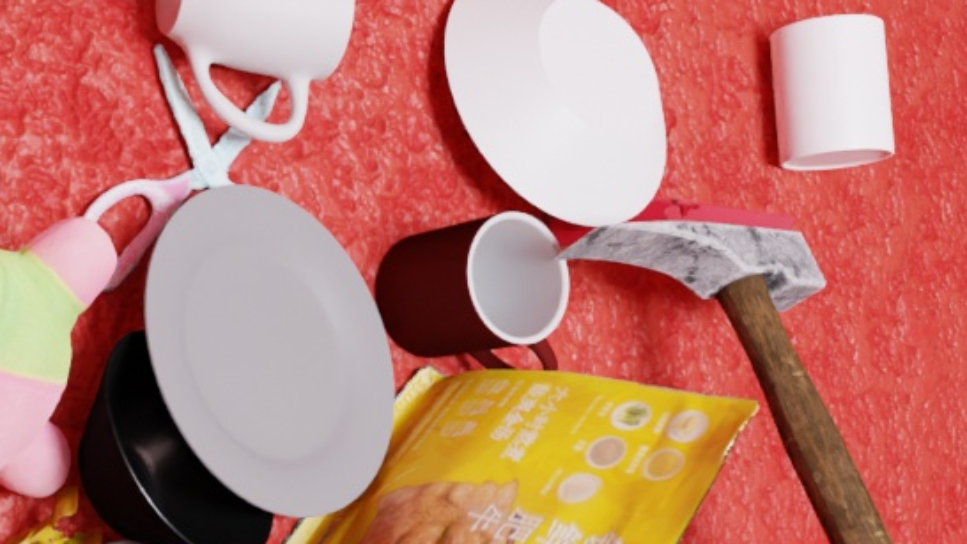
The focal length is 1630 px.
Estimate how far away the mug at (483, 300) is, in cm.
91.6
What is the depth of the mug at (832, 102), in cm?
112.2
